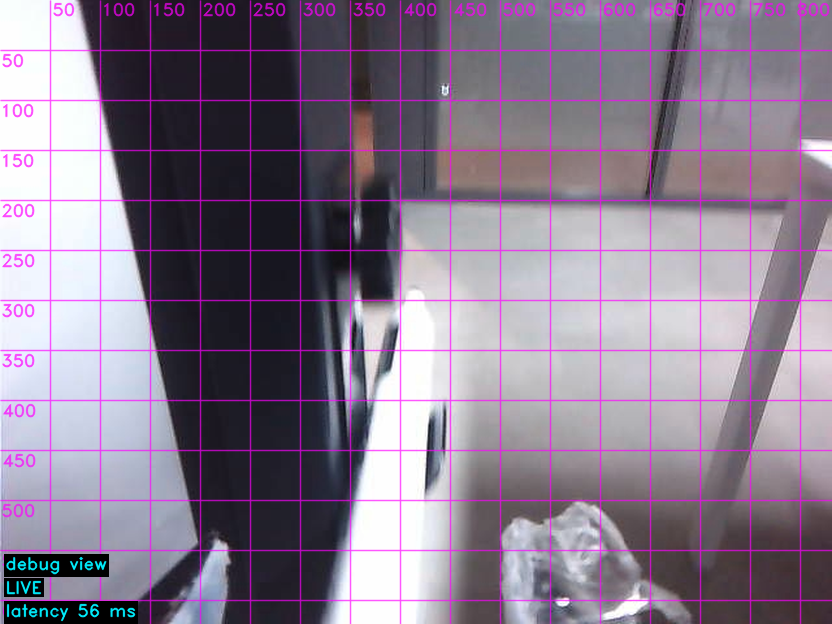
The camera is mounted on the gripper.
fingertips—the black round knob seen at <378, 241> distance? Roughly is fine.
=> I'd put it at 2 in.
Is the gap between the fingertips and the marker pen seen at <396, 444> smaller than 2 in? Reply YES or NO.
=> YES
